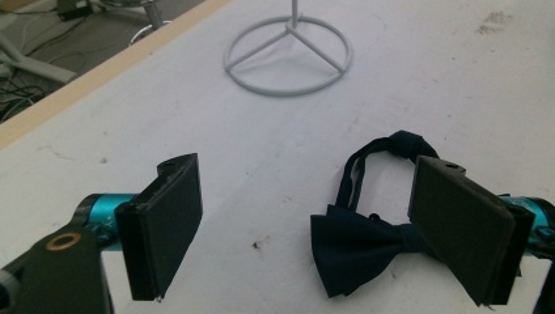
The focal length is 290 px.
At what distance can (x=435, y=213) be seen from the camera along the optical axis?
3.43 inches

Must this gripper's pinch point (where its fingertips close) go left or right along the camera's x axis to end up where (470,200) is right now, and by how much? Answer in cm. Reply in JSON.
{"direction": "right", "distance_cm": 4.0}

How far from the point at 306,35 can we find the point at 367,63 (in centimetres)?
8.1

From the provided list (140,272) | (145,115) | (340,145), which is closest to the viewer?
(140,272)

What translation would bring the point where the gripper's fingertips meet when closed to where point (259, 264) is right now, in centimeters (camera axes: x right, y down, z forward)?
(-2.1, 6.3, 7.3)

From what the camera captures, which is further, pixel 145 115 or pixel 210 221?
pixel 145 115

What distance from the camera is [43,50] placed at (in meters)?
1.54

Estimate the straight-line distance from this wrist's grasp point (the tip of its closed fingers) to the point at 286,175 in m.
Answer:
0.11

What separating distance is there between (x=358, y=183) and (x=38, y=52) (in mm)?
1979

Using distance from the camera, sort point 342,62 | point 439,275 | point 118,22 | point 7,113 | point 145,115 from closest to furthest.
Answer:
point 439,275 < point 145,115 < point 342,62 < point 7,113 < point 118,22

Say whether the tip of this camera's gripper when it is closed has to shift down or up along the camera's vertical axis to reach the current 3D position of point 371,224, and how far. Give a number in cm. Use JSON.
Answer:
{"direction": "down", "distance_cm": 3.3}

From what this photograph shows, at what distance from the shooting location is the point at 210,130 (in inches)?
10.09

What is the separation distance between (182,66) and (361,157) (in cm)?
21.9

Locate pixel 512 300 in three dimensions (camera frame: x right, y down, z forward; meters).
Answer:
(0.137, 0.084, 0.165)

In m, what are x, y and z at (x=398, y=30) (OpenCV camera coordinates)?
(0.136, -0.143, 0.319)

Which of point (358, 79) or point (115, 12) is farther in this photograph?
point (115, 12)

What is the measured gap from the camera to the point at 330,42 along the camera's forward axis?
0.32 meters

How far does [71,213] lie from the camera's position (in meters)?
0.22

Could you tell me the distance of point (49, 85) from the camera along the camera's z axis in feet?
4.39

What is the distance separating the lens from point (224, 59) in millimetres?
307

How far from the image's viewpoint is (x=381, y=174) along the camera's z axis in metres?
0.22

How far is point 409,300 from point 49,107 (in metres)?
0.40

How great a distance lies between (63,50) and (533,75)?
1947 millimetres

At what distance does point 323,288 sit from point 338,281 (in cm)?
1.3

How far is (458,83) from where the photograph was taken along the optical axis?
0.872 feet

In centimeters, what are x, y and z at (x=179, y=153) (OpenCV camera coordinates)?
(-8.4, -0.3, 24.3)

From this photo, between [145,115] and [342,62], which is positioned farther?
[342,62]
